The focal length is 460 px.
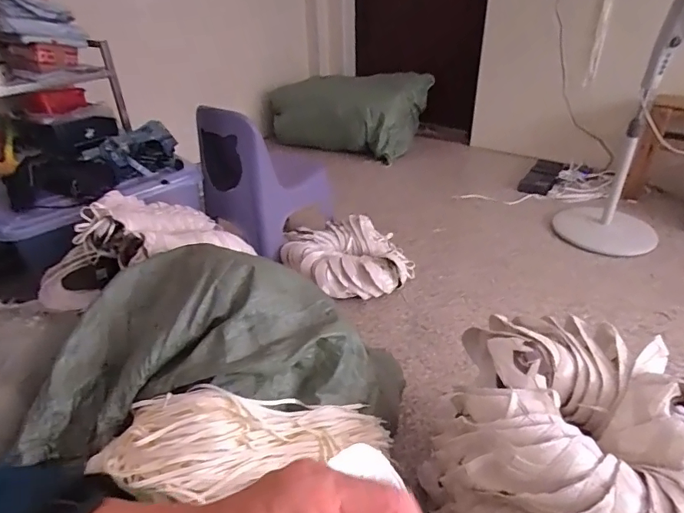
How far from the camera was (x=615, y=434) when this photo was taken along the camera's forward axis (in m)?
0.684

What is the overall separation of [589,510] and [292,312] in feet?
1.781

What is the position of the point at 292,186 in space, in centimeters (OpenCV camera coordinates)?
(-16.0, -22.5, 147.1)

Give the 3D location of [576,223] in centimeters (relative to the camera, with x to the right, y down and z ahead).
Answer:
(93.2, -12.9, 180.5)

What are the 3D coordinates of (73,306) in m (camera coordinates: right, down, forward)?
(-0.702, 0.132, 1.205)

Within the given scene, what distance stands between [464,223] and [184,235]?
3.808 ft

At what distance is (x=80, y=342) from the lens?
0.910 meters

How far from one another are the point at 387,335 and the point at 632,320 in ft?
2.361

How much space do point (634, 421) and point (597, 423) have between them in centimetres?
6.5

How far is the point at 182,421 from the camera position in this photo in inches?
30.09

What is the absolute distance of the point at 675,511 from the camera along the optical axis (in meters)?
0.553

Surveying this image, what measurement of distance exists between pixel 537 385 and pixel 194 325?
0.614m

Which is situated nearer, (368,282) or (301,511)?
(301,511)

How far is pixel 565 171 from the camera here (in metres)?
2.081

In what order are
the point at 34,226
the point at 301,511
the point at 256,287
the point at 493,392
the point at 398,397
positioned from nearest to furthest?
the point at 301,511 → the point at 493,392 → the point at 256,287 → the point at 398,397 → the point at 34,226

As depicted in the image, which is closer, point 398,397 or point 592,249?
point 398,397

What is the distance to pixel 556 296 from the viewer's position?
54.96 inches

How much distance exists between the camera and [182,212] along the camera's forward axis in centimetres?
130.5

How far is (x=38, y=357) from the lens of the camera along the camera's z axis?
3.047 ft

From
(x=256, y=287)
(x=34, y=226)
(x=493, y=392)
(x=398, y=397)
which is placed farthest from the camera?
(x=34, y=226)

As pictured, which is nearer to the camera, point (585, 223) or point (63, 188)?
point (63, 188)

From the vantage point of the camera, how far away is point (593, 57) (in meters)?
2.083

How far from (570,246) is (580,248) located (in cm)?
3.8
